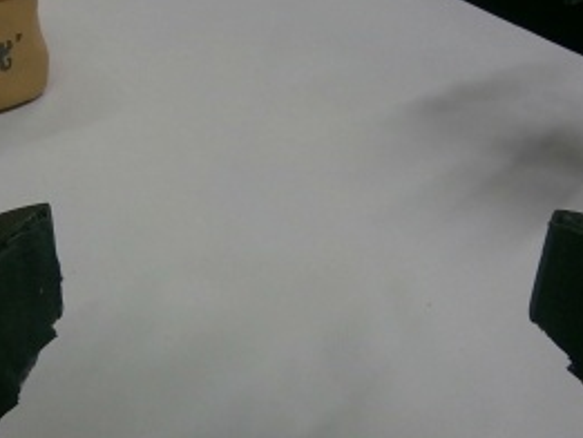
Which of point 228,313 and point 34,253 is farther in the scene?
point 228,313

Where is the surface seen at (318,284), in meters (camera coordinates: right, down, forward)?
(0.011, 0.028, 0.207)

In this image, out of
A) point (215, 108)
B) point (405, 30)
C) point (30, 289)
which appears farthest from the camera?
point (405, 30)

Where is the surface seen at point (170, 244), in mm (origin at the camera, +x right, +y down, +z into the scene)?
(-51, 11, 201)

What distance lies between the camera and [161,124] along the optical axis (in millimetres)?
259

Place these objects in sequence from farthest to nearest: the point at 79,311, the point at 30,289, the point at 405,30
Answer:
1. the point at 405,30
2. the point at 79,311
3. the point at 30,289

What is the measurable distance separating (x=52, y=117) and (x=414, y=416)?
0.217 meters

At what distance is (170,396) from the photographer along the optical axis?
6.15 inches

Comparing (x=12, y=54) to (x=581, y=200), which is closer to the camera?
(x=12, y=54)

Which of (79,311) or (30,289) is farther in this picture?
(79,311)

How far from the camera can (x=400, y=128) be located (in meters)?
0.318

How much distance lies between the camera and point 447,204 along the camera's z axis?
0.272m

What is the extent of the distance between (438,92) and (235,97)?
16.2 centimetres

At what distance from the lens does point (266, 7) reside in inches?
16.23

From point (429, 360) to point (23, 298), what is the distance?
0.159m

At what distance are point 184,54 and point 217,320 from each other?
20.9 cm

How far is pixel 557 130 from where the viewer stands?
37.0 centimetres

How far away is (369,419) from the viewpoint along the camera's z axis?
0.170 metres

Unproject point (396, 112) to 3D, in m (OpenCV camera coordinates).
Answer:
(0.070, -0.071, 0.331)

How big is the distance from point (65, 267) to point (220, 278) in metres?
0.060

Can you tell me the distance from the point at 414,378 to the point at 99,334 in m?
0.116

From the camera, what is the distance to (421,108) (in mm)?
343

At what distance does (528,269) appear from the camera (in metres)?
0.249
